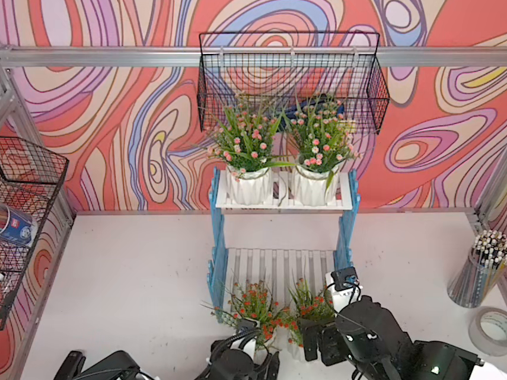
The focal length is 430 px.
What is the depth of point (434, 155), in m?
1.134
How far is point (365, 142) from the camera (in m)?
1.106
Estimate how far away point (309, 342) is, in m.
0.666
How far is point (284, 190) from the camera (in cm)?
88.0
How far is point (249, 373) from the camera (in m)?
0.718
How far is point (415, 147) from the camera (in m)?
1.120
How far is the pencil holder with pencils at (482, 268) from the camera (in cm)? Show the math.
Edge pixels: (459, 302), (504, 235)
Real span ≈ 18.6 cm
Span in the image = sqrt((504 - 459)^2 + (302 - 235)^2) = 81 px
Distance from the camera = focal length * real span / span in the image = 430 * 18.6 / 81 = 98.7 cm
